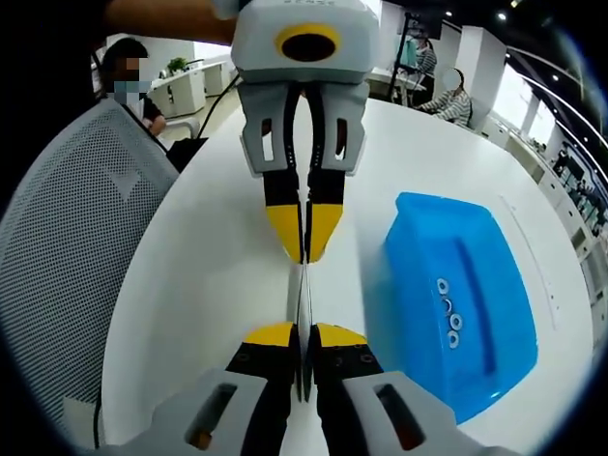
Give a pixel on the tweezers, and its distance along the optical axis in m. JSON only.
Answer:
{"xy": [300, 285], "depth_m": 0.151}

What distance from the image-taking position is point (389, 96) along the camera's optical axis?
5.100 ft

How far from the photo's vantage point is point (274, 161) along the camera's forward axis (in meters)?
0.12

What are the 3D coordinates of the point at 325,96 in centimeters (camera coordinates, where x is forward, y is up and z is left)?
(10.8, 8.3, -1.3)

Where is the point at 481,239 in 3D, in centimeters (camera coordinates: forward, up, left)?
(15.2, -1.0, -18.4)

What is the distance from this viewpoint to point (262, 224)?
18.8cm

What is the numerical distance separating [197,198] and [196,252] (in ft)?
0.24

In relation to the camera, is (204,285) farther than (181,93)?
No

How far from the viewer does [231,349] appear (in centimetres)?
11.5

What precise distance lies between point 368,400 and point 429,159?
37.8 centimetres

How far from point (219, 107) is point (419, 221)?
10.935 ft

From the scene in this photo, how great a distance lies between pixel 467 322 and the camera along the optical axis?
0.12m

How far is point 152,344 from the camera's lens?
105 mm

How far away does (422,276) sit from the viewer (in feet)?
0.36

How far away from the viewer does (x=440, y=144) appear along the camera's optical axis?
14.51 inches

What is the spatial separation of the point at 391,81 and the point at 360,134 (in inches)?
73.71

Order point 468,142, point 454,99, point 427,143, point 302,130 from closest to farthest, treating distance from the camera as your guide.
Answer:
point 302,130
point 427,143
point 468,142
point 454,99

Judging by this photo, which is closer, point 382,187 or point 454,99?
point 382,187
